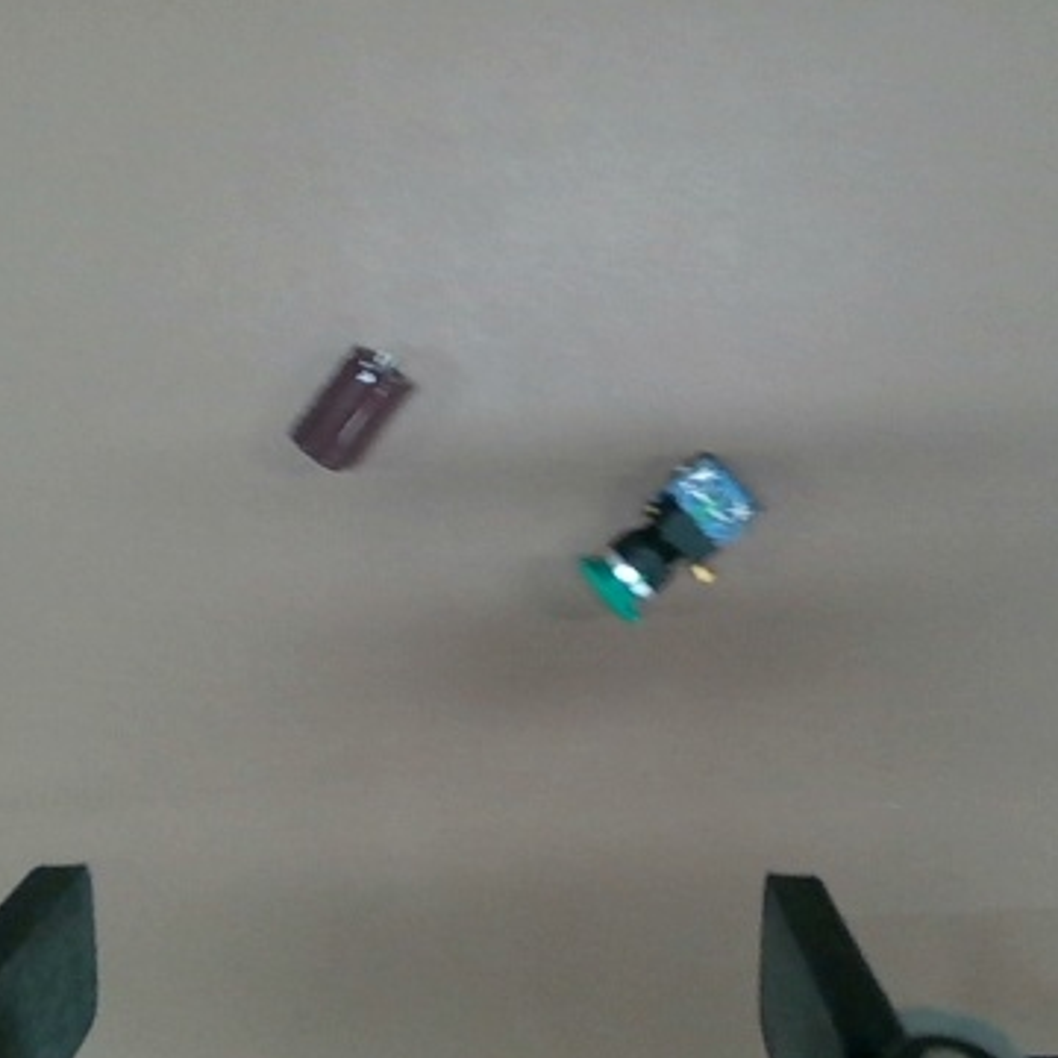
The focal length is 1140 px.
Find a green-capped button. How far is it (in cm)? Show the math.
Location: (659, 539)
Opposite edges: (606, 606), (739, 481)
Size in pixels = √((739 − 606)² + (606 − 481)²) = 183 px
True size ≈ 7.9 cm
Depth = focal length × true size / size in pixels = 1140 × 7.9 / 183 = 49.2 cm
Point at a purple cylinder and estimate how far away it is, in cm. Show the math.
Location: (351, 407)
Opposite edges: (315, 459), (392, 358)
Size in pixels = √((392 − 315)² + (459 − 358)²) = 127 px
True size ≈ 5.6 cm
Depth = focal length × true size / size in pixels = 1140 × 5.6 / 127 = 50.3 cm
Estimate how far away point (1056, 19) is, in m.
0.477
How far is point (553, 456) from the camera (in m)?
0.518
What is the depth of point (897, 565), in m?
0.513
